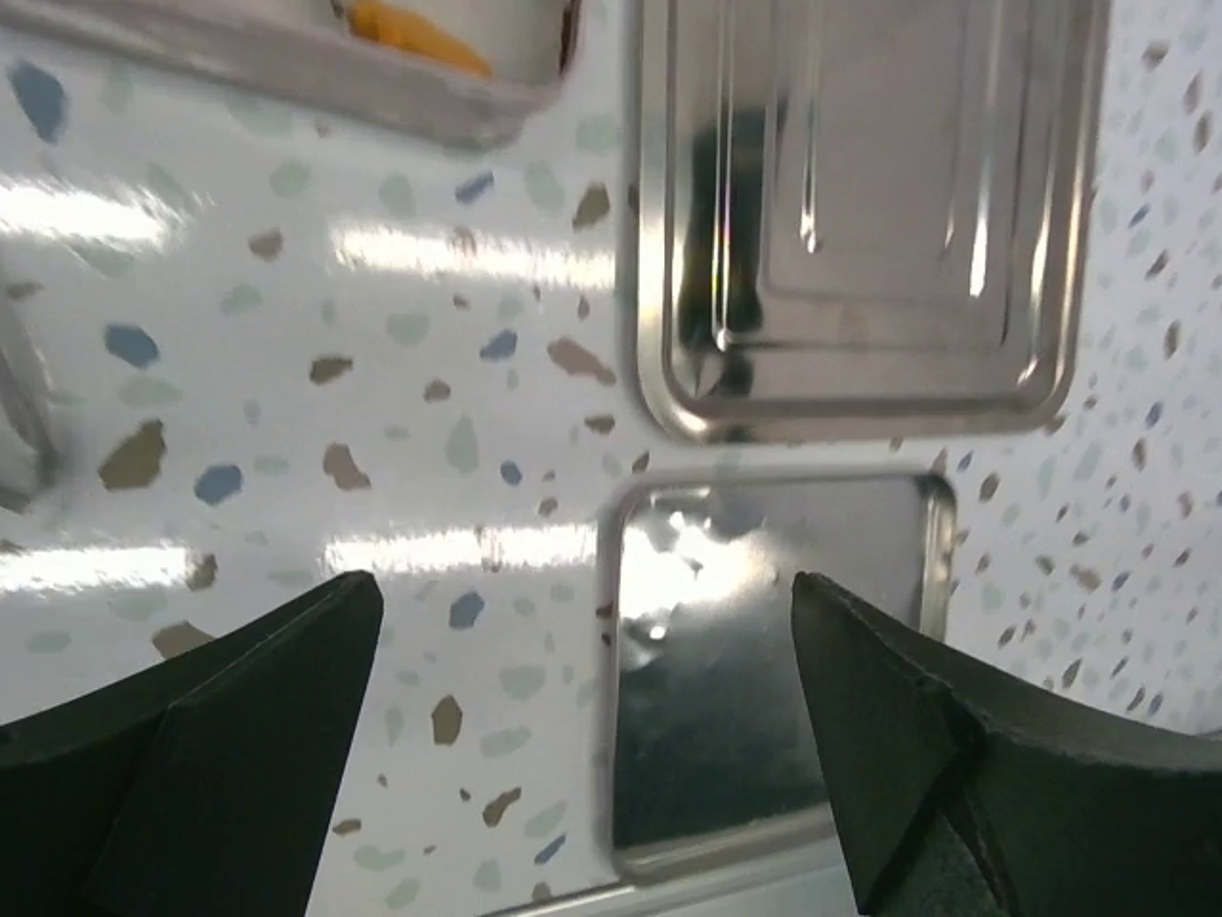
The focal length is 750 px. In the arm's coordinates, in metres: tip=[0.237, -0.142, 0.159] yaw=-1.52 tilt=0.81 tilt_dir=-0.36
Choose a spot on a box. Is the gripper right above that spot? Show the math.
Box: at (287, 65)
Spot straight below the gripper: (447, 486)
Error right in the image ≈ -0.050 m
Error up in the image ≈ 0.133 m
Image right, in the arm's axes = (cos(yaw), sin(yaw)) = (cos(-1.52), sin(-1.52)) = (0.051, -0.999)
Image up, in the arm's axes = (-sin(yaw), cos(yaw)) = (0.999, 0.051)
Move = error right · image right + error up · image up = -0.050 · (0.051, -0.999) + 0.133 · (0.999, 0.051) = (0.130, 0.057) m
New position = tip + move = (0.237, -0.142) + (0.130, 0.057) = (0.367, -0.085) m
Distance to move = √(0.130² + 0.057²) = 0.142 m
Lined up (within 0.02 m)? 0.142 ≥ 0.02, so no
